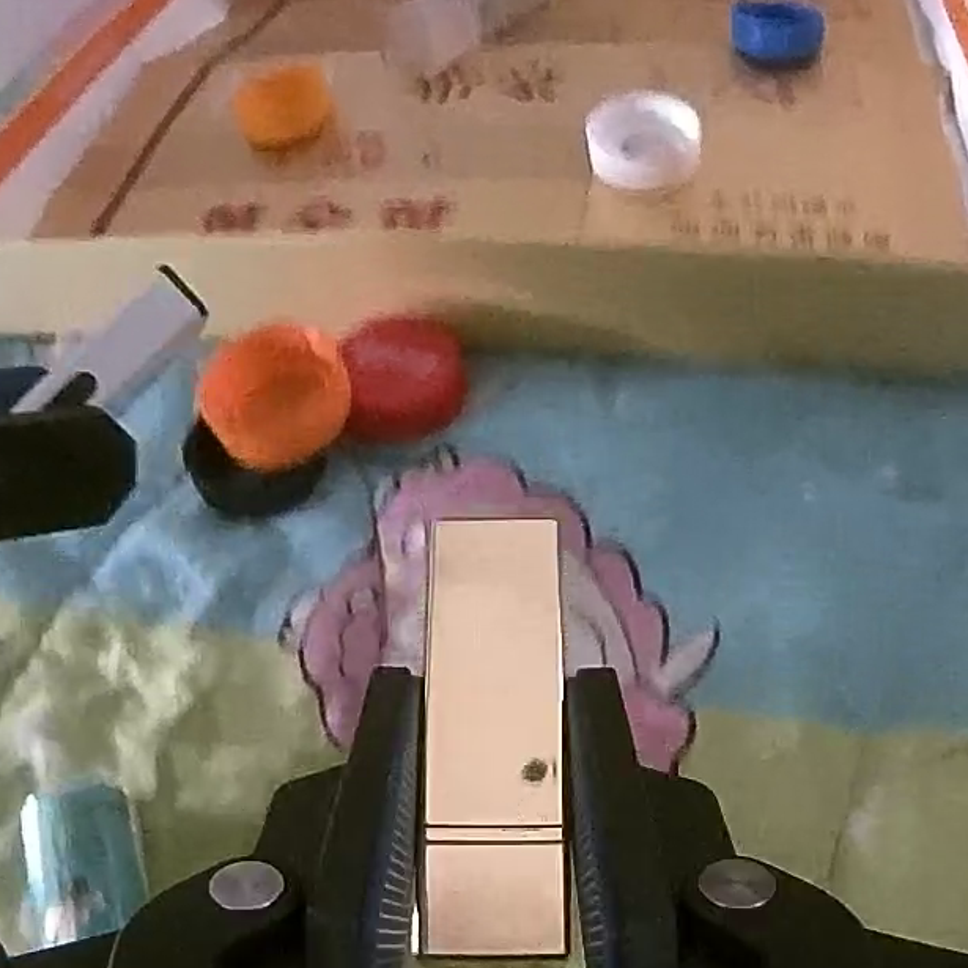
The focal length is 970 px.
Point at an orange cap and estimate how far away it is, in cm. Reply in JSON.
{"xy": [277, 386], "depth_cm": 18.9}
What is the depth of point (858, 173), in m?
0.244
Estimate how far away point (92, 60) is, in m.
0.313
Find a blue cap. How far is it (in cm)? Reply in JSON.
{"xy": [767, 32], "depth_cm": 27.3}
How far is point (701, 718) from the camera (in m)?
0.158
